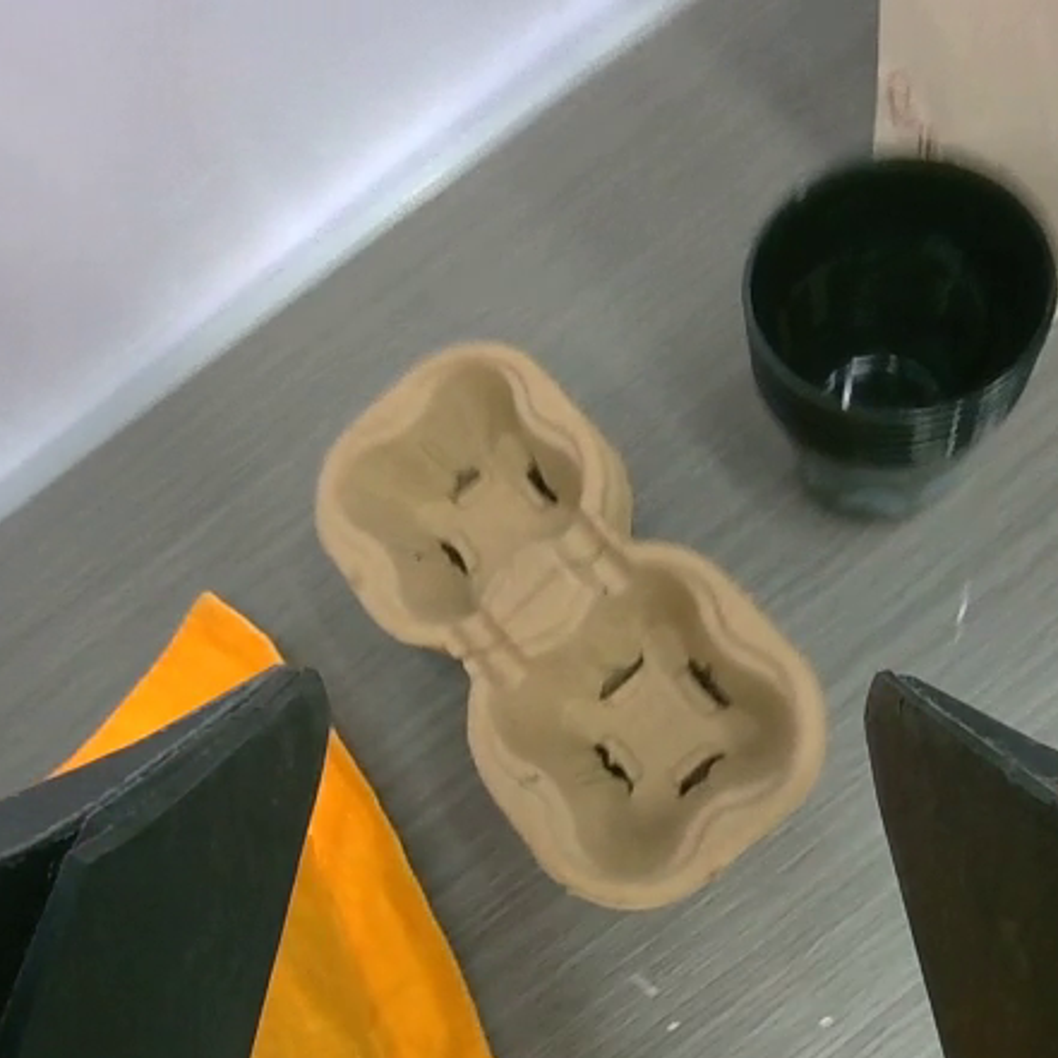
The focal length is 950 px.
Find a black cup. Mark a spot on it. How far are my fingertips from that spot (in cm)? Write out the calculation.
Where the fingertips would meet: pixel (595, 696), depth ≈ 14.9 cm
Black cup: pixel (898, 286), depth ≈ 32.9 cm
Ahead = object depth - fingertip depth = 32.9 - 14.9 = 18.0 cm
Right of the fingertips ≈ 10.2 cm
Down from the fingertips ≈ -12.1 cm
Straight-line distance = √(ahead² + right² + down²) = √(18.0² + 10.2² + (-12.1)²) = 24.0 cm
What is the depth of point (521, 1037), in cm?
35.9
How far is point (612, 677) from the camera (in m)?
0.350
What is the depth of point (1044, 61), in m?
0.286
